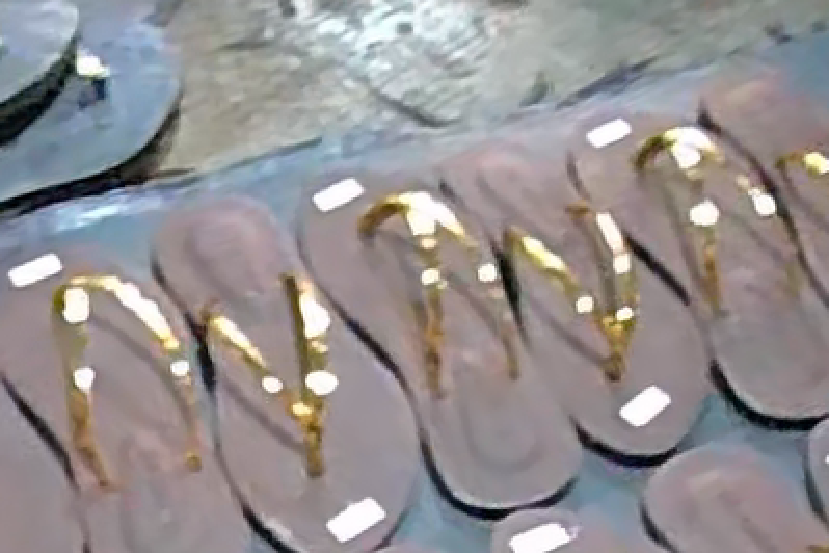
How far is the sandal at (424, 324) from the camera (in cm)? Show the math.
Endpoints: (345, 174), (544, 503)
Physical size ≈ 19.7 cm
Size in the image = √((544 - 345)² + (503 - 174)²) = 385 px
Focal length ≈ 1350 px
Distance = focal length × physical size / size in the image = 1350 × 19.7 / 385 = 69.1 cm
